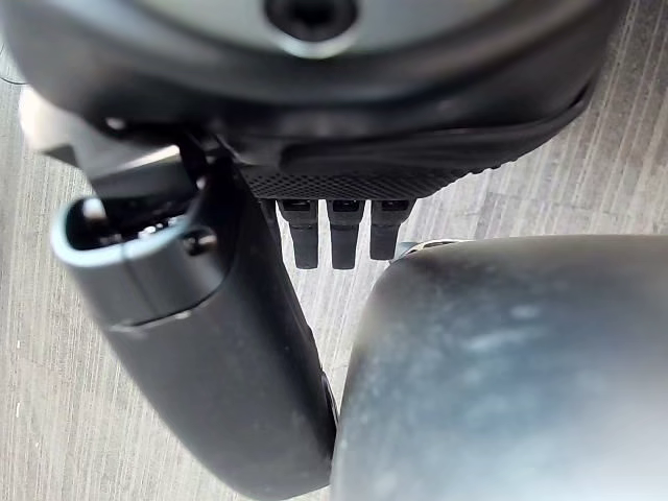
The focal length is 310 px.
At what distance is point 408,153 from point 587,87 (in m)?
0.03

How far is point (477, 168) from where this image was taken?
0.07 m

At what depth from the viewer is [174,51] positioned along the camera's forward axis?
4.2 cm

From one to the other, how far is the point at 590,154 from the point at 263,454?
27.78 inches

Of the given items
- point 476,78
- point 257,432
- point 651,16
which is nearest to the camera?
point 476,78

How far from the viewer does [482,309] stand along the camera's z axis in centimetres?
6.7

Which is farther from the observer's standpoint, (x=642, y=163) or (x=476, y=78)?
(x=642, y=163)

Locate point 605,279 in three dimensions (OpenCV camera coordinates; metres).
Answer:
(0.053, 0.003, 0.061)

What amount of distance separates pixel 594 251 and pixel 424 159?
0.04 meters

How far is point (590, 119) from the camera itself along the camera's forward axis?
546 mm

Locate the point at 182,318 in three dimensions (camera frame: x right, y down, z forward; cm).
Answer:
(-2.6, 1.0, 5.4)

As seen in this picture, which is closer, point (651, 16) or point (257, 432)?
point (257, 432)

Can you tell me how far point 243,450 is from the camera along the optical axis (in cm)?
7.1

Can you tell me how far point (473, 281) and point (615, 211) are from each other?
66.3 cm

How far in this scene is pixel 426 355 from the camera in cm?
6.8

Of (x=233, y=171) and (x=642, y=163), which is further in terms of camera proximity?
(x=642, y=163)

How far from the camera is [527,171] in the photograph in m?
0.58

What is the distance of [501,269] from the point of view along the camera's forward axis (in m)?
0.07

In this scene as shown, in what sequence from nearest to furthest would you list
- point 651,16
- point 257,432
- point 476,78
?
point 476,78 → point 257,432 → point 651,16

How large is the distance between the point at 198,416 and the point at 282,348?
21 millimetres

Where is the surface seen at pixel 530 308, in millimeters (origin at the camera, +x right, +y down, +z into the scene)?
(39, 9, 62)

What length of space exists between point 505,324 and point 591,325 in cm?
1.3

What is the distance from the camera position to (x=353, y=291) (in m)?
0.71
